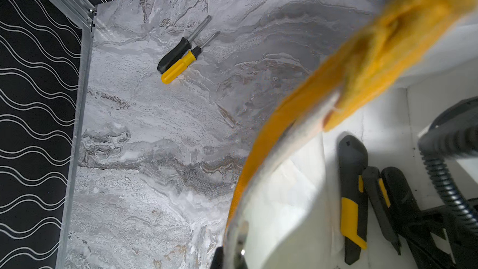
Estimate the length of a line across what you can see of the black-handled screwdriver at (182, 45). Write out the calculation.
Real span ≈ 14.6 cm
Edges: (159, 71), (211, 16)
Apparent span = √((211 − 159)² + (71 − 16)²) = 76 px
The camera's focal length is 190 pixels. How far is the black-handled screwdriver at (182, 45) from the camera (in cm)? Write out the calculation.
Distance = focal length × real span / apparent span = 190 × 14.6 / 76 = 36.5 cm
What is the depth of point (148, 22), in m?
0.400
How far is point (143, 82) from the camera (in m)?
0.372
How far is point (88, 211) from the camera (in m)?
0.341
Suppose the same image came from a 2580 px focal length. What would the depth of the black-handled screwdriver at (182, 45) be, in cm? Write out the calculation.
Distance = focal length × real span / apparent span = 2580 × 14.6 / 76 = 495.6 cm
